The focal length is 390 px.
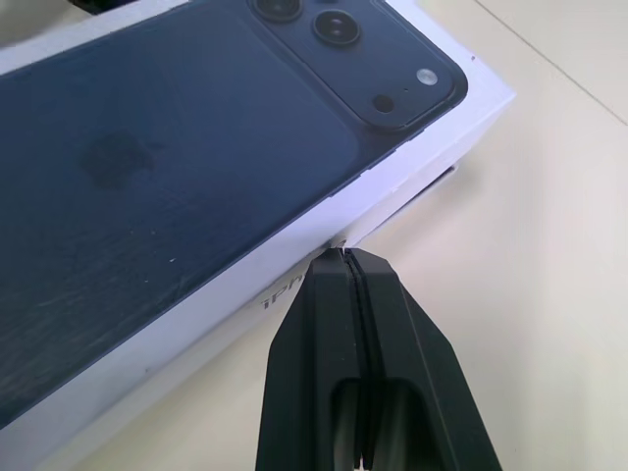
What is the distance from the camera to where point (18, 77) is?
0.315 feet

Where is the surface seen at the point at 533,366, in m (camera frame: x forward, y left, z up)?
(0.139, -0.081, -0.048)

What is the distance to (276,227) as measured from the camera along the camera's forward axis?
90 mm

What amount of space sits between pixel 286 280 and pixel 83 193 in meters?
0.05

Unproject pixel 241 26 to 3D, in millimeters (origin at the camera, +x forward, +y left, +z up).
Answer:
(111, 19, 61)

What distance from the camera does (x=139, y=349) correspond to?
0.253 ft

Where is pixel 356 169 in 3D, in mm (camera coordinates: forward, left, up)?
(98, -12, 17)

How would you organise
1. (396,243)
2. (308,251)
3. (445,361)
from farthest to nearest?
(396,243), (308,251), (445,361)

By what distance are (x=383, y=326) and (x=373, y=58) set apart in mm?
83

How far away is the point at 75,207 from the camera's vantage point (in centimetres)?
8.5

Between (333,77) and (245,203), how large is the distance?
0.152 ft

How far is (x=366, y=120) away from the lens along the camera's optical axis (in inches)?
4.10

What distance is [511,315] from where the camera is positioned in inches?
5.68

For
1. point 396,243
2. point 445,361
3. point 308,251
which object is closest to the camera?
point 445,361

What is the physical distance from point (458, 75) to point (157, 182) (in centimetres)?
9.2

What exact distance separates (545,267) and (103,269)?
0.16 m

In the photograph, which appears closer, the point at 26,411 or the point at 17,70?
the point at 26,411

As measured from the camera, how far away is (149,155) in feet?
0.30

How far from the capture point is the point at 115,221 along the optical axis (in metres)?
0.09

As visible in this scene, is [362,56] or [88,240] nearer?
[88,240]

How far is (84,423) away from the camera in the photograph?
72 mm

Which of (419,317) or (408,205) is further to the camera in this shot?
(408,205)

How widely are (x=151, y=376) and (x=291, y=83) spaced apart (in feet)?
0.26
